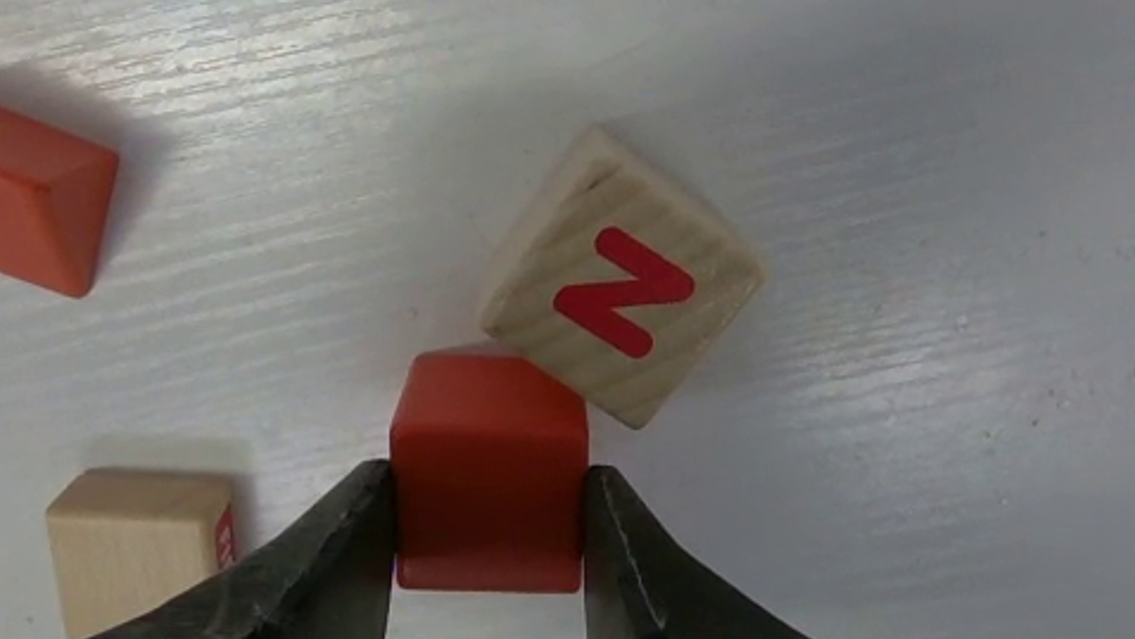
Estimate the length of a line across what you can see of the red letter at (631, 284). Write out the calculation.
Real span ≈ 1.4 cm
Edges: (596, 337), (653, 252)
Apparent span = sqrt((653 - 596)^2 + (337 - 252)^2) = 102 px
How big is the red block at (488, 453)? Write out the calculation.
Real span ≈ 3.9 cm
Edges: (486, 591), (491, 358)
Apparent span = sqrt((491 - 486)^2 + (591 - 358)^2) = 233 px
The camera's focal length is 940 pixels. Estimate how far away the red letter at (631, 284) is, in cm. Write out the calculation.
Distance = focal length * real span / apparent span = 940 * 1.4 / 102 = 12.9 cm
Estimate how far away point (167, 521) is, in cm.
16.4
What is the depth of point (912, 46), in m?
0.145
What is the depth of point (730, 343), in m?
0.164
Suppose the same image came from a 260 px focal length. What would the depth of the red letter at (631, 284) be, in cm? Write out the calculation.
Distance = focal length * real span / apparent span = 260 * 1.4 / 102 = 3.6 cm
